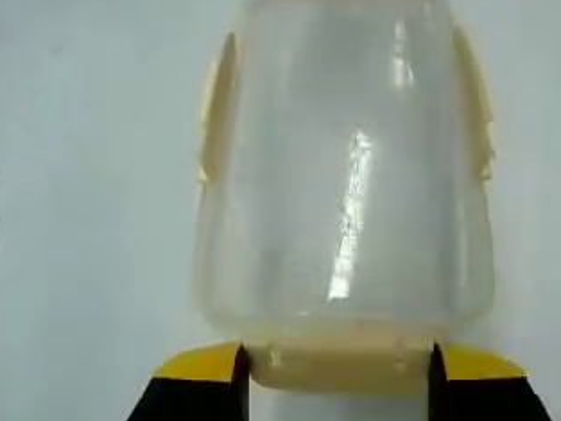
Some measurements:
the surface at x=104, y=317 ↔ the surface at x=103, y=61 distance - 0.250m
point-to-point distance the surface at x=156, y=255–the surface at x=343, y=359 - 0.171m
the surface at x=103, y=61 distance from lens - 0.343m
